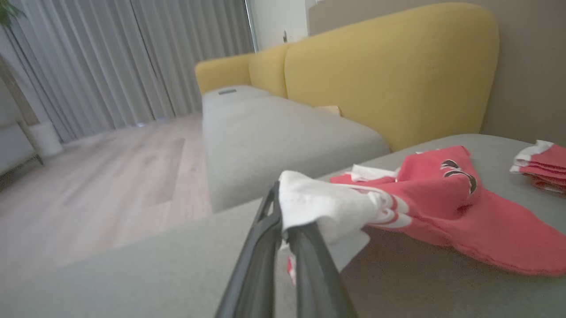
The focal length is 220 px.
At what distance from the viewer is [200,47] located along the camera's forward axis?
309.8 centimetres

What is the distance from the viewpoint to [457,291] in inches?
7.64

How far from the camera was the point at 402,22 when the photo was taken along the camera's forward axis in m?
0.611

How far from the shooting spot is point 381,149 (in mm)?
684

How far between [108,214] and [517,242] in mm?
1472

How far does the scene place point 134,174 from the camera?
154.6cm

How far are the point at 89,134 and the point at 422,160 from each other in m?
4.059

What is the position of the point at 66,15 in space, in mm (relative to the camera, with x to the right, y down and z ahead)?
(-2660, -1890, 2456)

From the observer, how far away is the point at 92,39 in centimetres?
263.6

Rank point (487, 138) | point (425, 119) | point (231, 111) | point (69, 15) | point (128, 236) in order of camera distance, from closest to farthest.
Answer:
point (487, 138)
point (425, 119)
point (128, 236)
point (231, 111)
point (69, 15)

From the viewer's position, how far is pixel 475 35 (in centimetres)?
54.4

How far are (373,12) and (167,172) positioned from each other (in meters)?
1.531

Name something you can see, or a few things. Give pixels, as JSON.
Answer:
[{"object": "white sleeve", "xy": [318, 203]}]

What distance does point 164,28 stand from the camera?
285.8 cm

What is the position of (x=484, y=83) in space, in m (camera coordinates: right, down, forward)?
(0.601, -0.256, 0.615)

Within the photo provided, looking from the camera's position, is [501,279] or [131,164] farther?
[131,164]

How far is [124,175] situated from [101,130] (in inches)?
86.54

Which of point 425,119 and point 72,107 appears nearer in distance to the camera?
point 425,119
